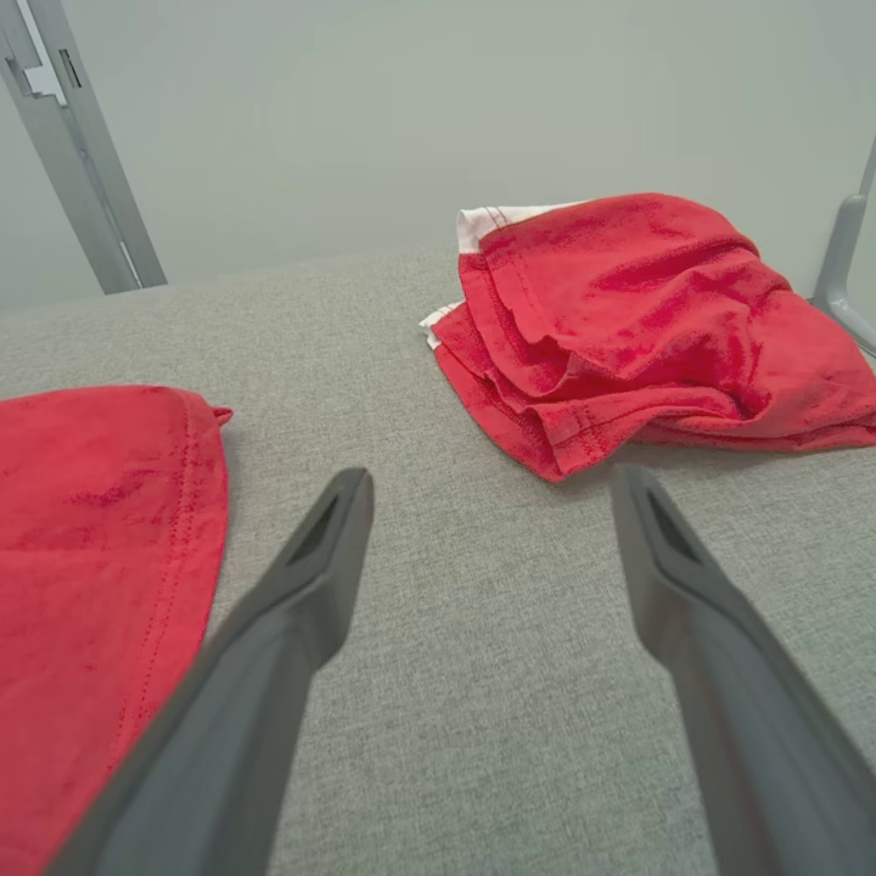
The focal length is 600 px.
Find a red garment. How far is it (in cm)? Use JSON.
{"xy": [629, 332], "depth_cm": 23.8}
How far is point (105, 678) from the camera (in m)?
0.17
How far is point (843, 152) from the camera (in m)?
0.81
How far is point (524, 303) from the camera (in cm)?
28.6
